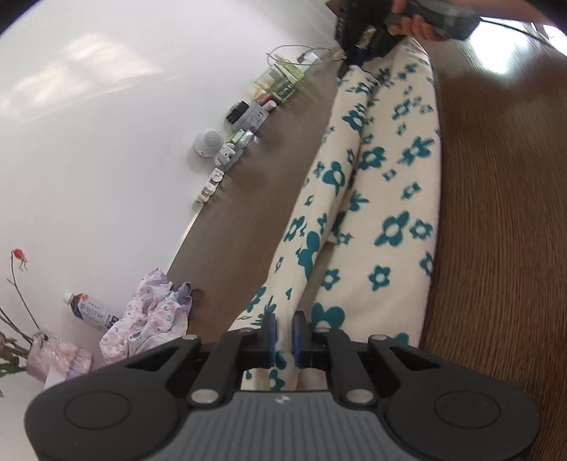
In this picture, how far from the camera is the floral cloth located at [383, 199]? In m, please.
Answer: Around 0.172 metres.
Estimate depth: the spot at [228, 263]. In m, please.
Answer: Around 0.351 metres.
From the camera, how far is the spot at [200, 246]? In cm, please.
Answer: Around 50.2 centimetres.
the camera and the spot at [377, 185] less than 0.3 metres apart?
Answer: Yes.
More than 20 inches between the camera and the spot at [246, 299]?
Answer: No.
